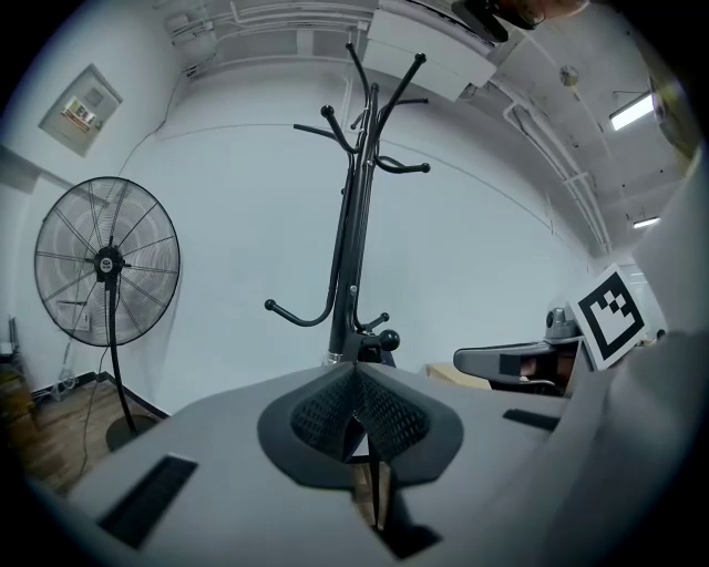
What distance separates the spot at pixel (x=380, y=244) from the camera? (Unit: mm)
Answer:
900
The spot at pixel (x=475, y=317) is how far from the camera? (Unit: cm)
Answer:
98.6
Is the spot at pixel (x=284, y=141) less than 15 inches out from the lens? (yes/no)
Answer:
no
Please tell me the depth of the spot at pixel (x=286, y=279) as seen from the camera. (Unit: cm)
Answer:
79.4
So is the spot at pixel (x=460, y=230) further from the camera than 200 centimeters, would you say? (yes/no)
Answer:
no
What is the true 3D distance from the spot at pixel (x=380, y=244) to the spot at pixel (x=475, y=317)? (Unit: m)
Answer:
0.824
